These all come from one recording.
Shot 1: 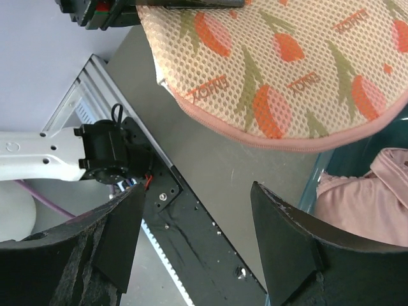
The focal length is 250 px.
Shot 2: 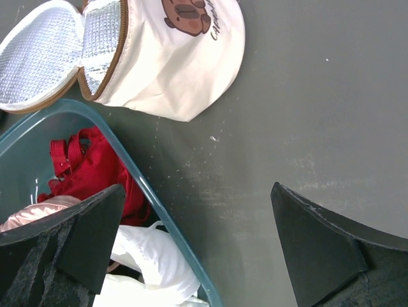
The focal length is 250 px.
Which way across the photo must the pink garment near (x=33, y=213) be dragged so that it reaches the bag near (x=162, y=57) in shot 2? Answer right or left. right
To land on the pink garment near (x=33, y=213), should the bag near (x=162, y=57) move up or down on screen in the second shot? down
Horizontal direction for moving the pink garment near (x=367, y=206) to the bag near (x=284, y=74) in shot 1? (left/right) left
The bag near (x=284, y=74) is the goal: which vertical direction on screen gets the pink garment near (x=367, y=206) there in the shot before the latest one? up
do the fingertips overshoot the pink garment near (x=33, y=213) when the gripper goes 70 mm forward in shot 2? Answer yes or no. yes
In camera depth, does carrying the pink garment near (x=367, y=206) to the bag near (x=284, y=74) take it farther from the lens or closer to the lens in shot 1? closer
